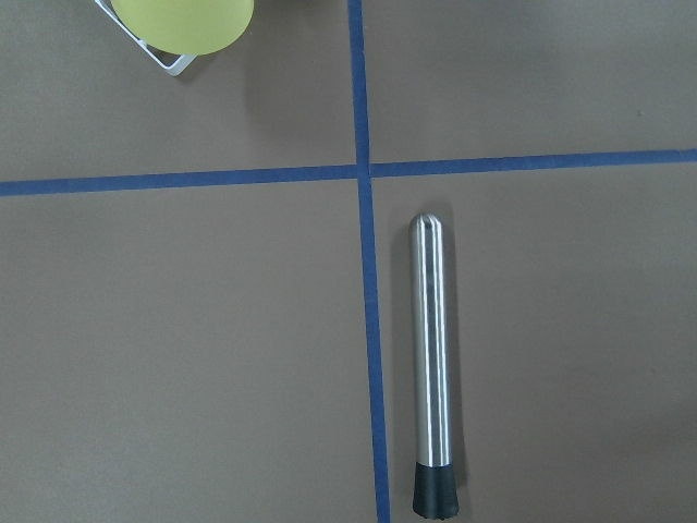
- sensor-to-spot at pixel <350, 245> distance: 36.4 cm
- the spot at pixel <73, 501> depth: 35.9 cm
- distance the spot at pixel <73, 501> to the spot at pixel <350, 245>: 26.9 cm
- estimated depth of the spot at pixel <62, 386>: 35.6 cm
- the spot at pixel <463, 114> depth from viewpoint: 36.5 cm
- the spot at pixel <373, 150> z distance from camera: 36.3 cm
